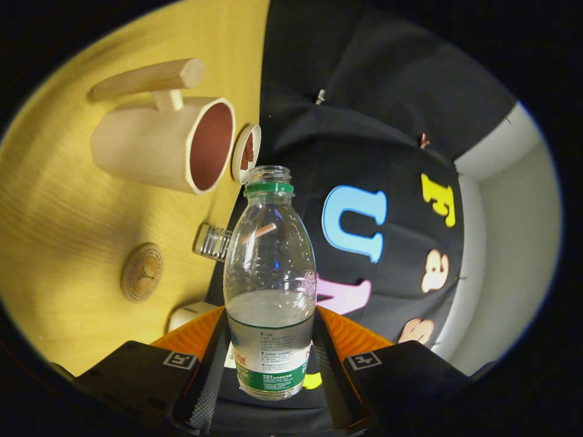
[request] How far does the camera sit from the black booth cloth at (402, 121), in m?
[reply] 0.915 m.
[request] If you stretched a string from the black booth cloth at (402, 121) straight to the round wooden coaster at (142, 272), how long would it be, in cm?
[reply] Roughly 134.9 cm.
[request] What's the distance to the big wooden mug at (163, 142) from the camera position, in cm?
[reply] 9.6 cm, roughly.
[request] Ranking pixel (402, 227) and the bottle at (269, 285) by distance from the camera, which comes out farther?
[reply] My answer is pixel (402, 227).
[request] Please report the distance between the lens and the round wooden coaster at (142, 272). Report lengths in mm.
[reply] It's roughly 202 mm from the lens.
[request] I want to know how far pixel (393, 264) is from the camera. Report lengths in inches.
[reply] Around 30.8 in.
